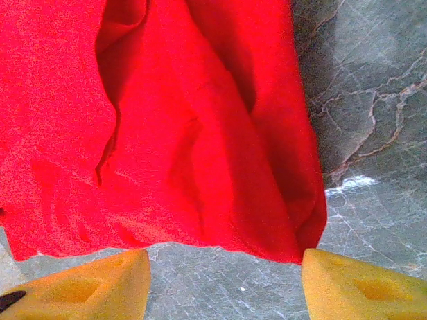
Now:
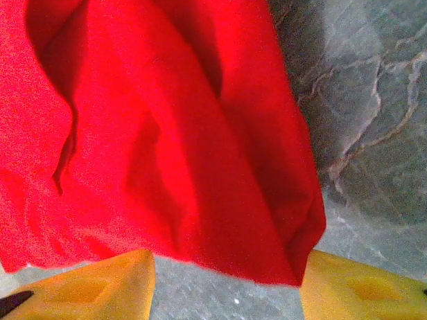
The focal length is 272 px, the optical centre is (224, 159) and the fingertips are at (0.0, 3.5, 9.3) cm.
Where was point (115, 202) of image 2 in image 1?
[154, 193]
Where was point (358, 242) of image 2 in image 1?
[353, 235]
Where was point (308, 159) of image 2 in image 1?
[316, 165]
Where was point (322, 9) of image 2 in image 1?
[333, 49]
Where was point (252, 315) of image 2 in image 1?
[256, 302]
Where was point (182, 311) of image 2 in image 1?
[189, 299]
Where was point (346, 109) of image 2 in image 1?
[348, 126]
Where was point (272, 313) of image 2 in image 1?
[275, 299]
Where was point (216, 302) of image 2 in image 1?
[223, 290]
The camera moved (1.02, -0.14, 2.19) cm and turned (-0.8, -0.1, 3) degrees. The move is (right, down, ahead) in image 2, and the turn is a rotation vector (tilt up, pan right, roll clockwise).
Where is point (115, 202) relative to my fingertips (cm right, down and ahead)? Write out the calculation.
Match in image 1: (154, 193)
Lens distortion: small
Corrected for the turn = (154, 193) rotated by (0.8, 0.1, -3) degrees = (156, 193)
Shift in x = 156 − 115 = 41 px
Pixels from centre = 156 − 224 = -68 px
Depth = (focal length × move right − pixels from centre × move ahead) ÷ shift = (272 × 1.02 − (-68) × 2.19) ÷ 41 = (277.44 − (-148.92)) ÷ 41 = 426.36 ÷ 41 = 10.4 cm
Right of the camera = (x − centre x) × depth ÷ focal length = (115 − 224) × 10.4 ÷ 272 = -4.2 cm
Down from the camera = (y − centre y) × depth ÷ focal length = (202 − 159) × 10.4 ÷ 272 = 1.6 cm
From the fingertips = (right, down, depth) − fingertips = (-4.2, 1.6, 10.4) − (0.0, 3.5, 9.3) = (-4.2, -1.9, 1.1) cm
Between the fingers? no
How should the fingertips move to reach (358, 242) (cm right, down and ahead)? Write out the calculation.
Match in image 1: (353, 235)
Lens distortion: small
Corrected for the turn = (353, 235) rotated by (0.8, 0.1, -3) degrees = (357, 224)
Shift in y = 224 − 242 = -18 px
Pixels from centre = 224 − 159 = 65 px
Depth = (focal length × move down − pixels from centre × move ahead) ÷ shift = (272 × (-0.14) − 65 × 2.19) ÷ (-18) = (-38.08 − 142.35) ÷ (-18) = -180.43 ÷ (-18) = 10.0 cm
Right of the camera = (x − centre x) × depth ÷ focal length = (358 − 224) × 10.0 ÷ 272 = 4.9 cm
Down from the camera = (y − centre y) × depth ÷ focal length = (242 − 159) × 10.0 ÷ 272 = 3.1 cm
From the fingertips = (right, down, depth) − fingertips = (4.9, 3.1, 10.0) − (0.0, 3.5, 9.3) = (4.9, -0.4, 0.7) cm
Between the fingers? maybe
